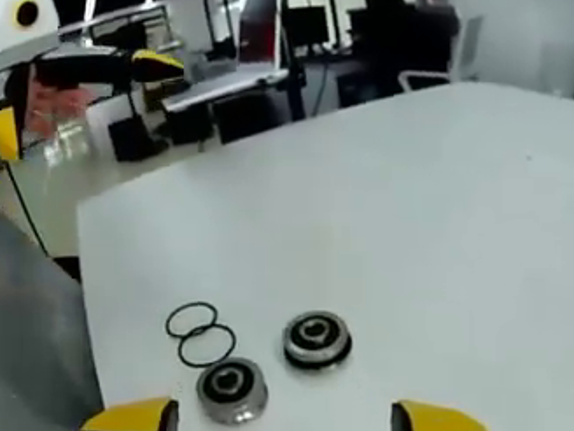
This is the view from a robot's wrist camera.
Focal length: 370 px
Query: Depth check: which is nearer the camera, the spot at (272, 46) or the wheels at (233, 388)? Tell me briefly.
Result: That's the wheels at (233, 388).
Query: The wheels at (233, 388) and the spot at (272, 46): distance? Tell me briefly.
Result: Estimated: 0.701 metres.
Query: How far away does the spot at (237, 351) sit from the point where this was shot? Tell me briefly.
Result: That's 0.246 metres.
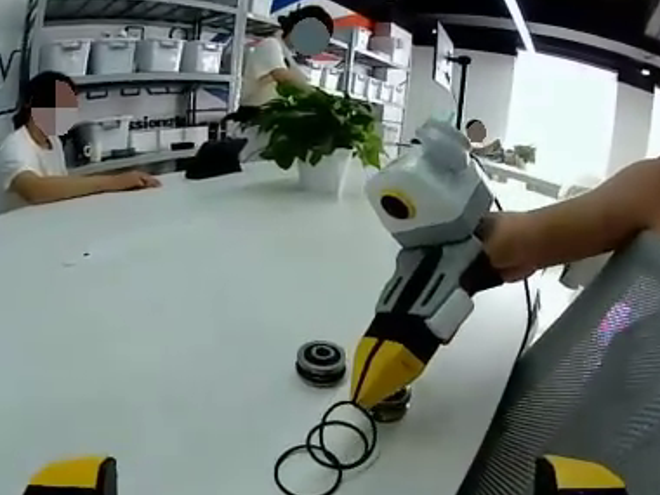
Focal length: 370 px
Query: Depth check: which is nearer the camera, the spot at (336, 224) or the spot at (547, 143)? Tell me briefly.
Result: That's the spot at (336, 224).
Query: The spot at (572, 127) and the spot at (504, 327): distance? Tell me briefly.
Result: Estimated: 5.583 metres.
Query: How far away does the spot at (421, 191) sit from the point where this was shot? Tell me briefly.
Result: That's 0.235 metres.
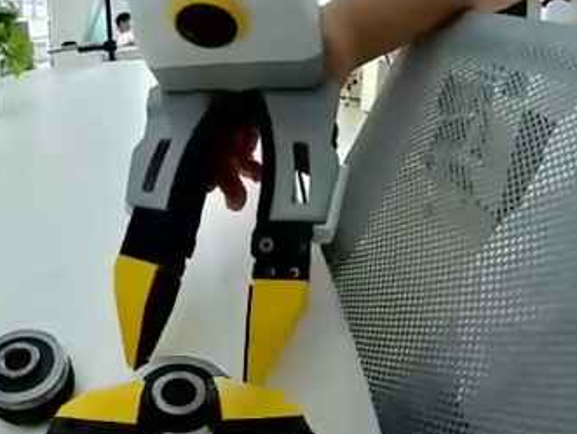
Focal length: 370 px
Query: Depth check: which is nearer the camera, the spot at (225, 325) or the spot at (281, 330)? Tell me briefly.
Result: That's the spot at (281, 330).
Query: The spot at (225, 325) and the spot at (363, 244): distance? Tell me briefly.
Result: Estimated: 0.113 metres.
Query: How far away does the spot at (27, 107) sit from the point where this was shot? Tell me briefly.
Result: That's 0.618 metres.
